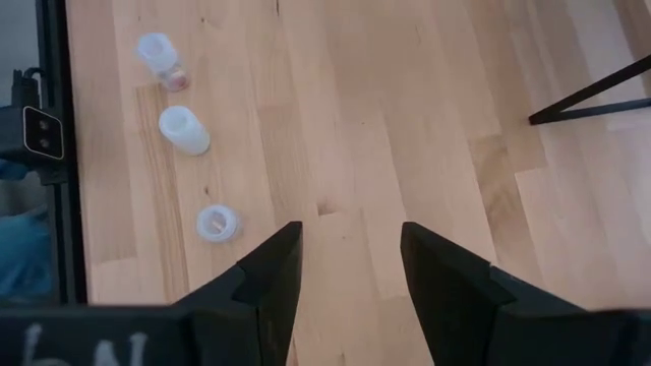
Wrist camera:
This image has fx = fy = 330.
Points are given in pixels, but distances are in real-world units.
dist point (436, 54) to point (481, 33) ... 2.8in
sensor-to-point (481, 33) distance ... 16.4in
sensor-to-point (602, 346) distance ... 1.6in
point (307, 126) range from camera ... 14.6in
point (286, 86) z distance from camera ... 14.8in
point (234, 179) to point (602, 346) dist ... 13.3in
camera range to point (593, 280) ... 14.7in
